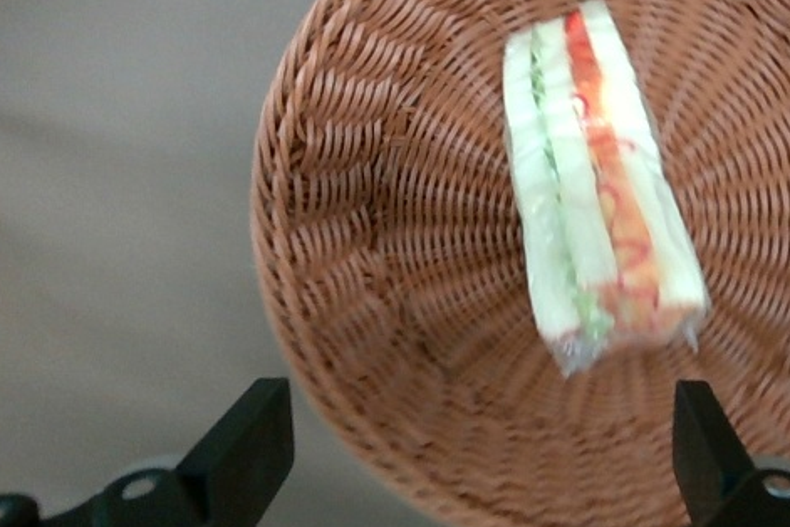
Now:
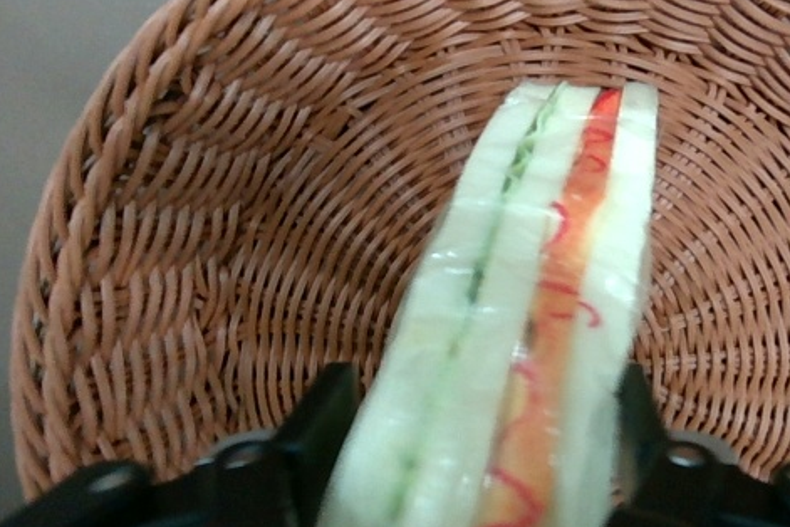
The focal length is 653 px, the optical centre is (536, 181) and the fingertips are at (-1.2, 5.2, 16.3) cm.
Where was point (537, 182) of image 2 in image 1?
[555, 88]
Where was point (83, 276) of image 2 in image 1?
[296, 280]
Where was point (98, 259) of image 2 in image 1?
[300, 267]
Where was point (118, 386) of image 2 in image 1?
[346, 345]
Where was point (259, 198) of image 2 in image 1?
[375, 195]
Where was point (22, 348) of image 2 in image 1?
[281, 334]
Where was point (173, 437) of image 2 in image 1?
[393, 368]
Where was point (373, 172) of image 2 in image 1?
[439, 142]
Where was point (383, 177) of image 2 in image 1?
[447, 142]
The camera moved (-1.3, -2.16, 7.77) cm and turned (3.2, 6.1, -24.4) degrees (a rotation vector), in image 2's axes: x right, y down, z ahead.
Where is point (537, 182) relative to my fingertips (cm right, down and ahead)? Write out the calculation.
Same point in image 1: (555, 88)
Lens distortion: small
Corrected for the turn = (555, 88) rotated by (-3.2, -6.1, 24.4) degrees = (516, 125)
Parallax in y = 125 - 182 = -57 px
Pixels from centre = 125 - 181 = -56 px
Depth = (focal length · move down - pixels from centre · move ahead) / parallax = (653 · (-2.16) - (-56) · 7.77) / (-57) = (-1410.48 - (-435.12)) / (-57) = -975.36 / (-57) = 17.1 cm
Right of the camera = (x - centre x) · depth / focal length = (537 - 536) · 17.1 / 653 = 0.0 cm
Down from the camera = (y - centre y) · depth / focal length = (182 - 181) · 17.1 / 653 = 0.0 cm
From the fingertips = (right, down, depth) - fingertips = (0.0, 0.0, 17.1) - (-1.2, 5.2, 16.3) = (1.2, -5.2, 0.8) cm
Would closing now pinch that exact spot? no
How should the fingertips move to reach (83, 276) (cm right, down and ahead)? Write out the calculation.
Same point in image 1: (296, 280)
Lens distortion: small
Corrected for the turn = (296, 280) rotated by (-3.2, -6.1, 24.4) degrees = (185, 193)
Parallax in x = 185 - 83 = 102 px
Pixels from centre = 185 - 536 = -351 px
Depth = (focal length · move right - pixels from centre · move ahead) / parallax = (653 · (-1.3) - (-351) · 7.77) / 102 = (-848.9 - (-2727.27)) / 102 = 1878.37 / 102 = 18.4 cm
Right of the camera = (x - centre x) · depth / focal length = (83 - 536) · 18.4 / 653 = -12.8 cm
Down from the camera = (y - centre y) · depth / focal length = (276 - 181) · 18.4 / 653 = 2.7 cm
From the fingertips = (right, down, depth) - fingertips = (-12.8, 2.7, 18.4) - (-1.2, 5.2, 16.3) = (-11.6, -2.5, 2.1) cm
Would closing now pinch that exact spot? no
